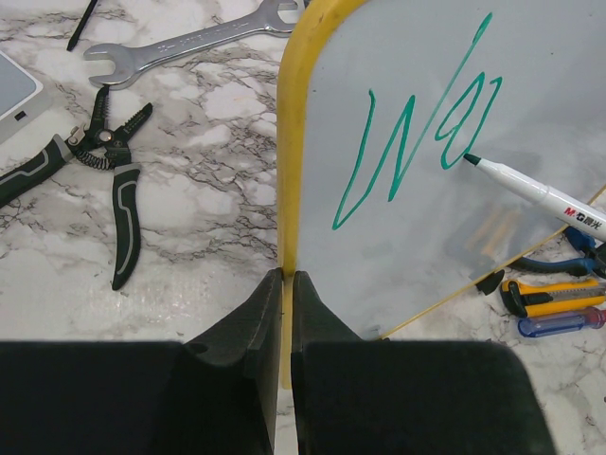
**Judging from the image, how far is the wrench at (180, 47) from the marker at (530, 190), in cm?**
Approximately 33.6 cm.

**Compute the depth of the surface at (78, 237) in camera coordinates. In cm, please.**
I'd estimate 29.3 cm.

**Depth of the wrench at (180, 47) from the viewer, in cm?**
The camera is 35.5 cm from the wrench at (180, 47).

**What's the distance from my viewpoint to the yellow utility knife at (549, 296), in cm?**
37.7 cm or so.

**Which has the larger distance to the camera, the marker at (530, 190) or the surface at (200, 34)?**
I think the surface at (200, 34).

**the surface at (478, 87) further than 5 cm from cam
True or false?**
true

